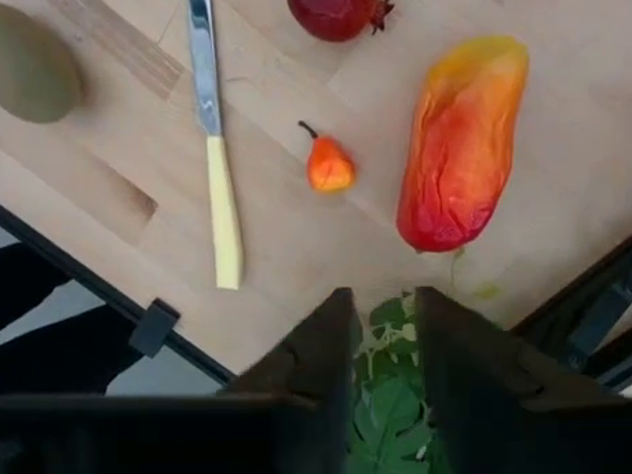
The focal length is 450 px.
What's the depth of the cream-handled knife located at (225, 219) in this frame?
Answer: 30.7 cm
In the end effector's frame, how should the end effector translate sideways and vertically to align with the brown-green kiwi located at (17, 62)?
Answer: 19.5 cm left and 5.6 cm up
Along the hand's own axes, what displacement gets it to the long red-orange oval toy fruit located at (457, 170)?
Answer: 5.0 cm right, 0.4 cm up and 12.8 cm forward
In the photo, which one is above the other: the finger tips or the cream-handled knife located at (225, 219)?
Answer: the cream-handled knife located at (225, 219)
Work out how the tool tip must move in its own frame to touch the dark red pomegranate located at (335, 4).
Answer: 1.3 cm left, 8.2 cm up and 14.4 cm forward
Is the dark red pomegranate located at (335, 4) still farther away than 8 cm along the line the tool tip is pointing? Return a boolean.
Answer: true
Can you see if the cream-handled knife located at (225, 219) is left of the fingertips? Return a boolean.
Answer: true
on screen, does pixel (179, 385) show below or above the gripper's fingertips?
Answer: below
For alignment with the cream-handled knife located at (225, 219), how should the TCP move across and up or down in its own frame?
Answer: 9.0 cm left and 4.7 cm down
